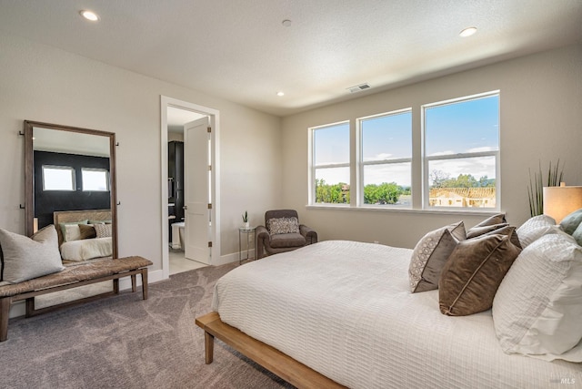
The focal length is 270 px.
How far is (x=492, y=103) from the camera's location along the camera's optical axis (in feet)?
11.2

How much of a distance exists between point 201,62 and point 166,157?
1375mm

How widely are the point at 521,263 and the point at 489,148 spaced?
2.96m

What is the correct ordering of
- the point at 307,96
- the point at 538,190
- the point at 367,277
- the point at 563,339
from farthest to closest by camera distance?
the point at 307,96, the point at 538,190, the point at 367,277, the point at 563,339

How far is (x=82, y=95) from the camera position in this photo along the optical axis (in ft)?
10.1

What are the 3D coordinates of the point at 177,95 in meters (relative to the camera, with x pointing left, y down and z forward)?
(1.62, -1.42, 3.88)

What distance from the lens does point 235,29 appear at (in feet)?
8.32

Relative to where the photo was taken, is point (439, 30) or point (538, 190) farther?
point (538, 190)

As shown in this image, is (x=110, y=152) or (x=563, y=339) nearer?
(x=563, y=339)

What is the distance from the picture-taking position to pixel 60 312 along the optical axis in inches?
106

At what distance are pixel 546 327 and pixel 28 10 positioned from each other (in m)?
3.89

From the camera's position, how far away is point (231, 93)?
166 inches

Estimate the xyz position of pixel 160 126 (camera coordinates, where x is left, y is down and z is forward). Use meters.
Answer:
(1.78, -0.93, 3.71)

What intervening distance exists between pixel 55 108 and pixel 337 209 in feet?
13.1

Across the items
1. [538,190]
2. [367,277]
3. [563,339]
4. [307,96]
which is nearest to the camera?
[563,339]

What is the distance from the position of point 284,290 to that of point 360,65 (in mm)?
2865

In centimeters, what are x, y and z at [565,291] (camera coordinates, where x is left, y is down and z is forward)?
(-92, 32, 90)

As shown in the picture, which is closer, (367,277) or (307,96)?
(367,277)

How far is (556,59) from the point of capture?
9.53 feet

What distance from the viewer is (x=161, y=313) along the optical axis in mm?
2660

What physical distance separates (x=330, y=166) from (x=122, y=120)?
128 inches

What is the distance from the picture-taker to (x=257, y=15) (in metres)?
2.35

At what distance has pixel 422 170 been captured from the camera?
3.90 m
